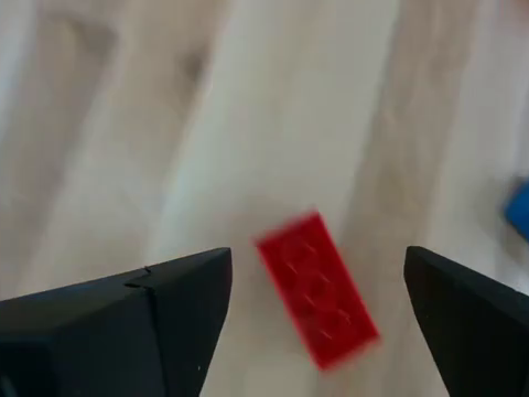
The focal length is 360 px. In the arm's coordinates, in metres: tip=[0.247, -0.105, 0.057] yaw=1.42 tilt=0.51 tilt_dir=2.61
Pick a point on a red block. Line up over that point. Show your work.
Red block: pixel (316, 289)
Spot straight below the gripper: (289, 258)
Offset right in the picture ~ 0.013 m
Offset up in the picture ~ -0.013 m
Picture right, in the arm's axes = (cos(yaw), sin(yaw)) = (cos(1.42), sin(1.42)) = (0.150, 0.989)
Picture up, in the arm's axes = (-sin(yaw), cos(yaw)) = (-0.989, 0.150)
Move = offset right * picture right + offset up * picture up = 0.013 * (0.150, 0.989) + (-0.013) * (-0.989, 0.150) = (0.015, 0.011) m
Goal = tip + move = (0.247, -0.105) + (0.015, 0.011) = (0.262, -0.094) m
Distance to move = sqrt(0.015**2 + 0.011**2) = 0.019 m
Lined up before the move (within 0.02 m)? 0.019 < 0.02, so yes
